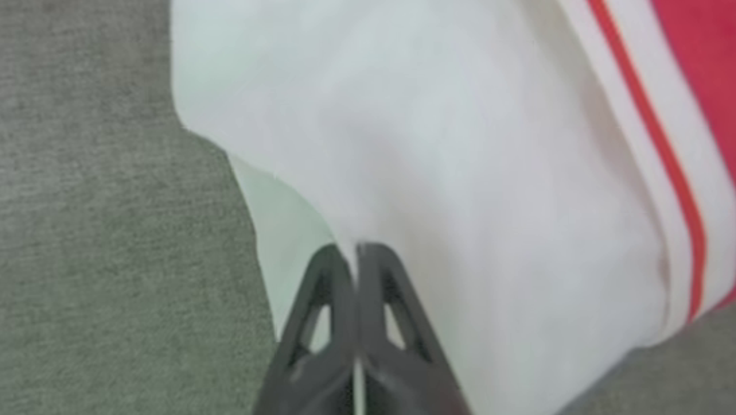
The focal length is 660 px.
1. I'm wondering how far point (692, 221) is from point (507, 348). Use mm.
The estimated distance from point (692, 221) to point (507, 348) is 41mm.
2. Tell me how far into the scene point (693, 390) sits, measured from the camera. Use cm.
Point (693, 390) has a depth from the camera of 16.4cm.
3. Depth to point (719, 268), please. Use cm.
The z-distance from the camera to point (719, 268) is 12.4cm.
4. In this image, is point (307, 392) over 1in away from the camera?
Yes.
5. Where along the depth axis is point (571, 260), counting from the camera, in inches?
From the viewpoint of this photo, point (571, 260) is 4.7in away.
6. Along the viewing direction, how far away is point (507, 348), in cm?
Measured from the camera, point (507, 348) is 12.1cm away.
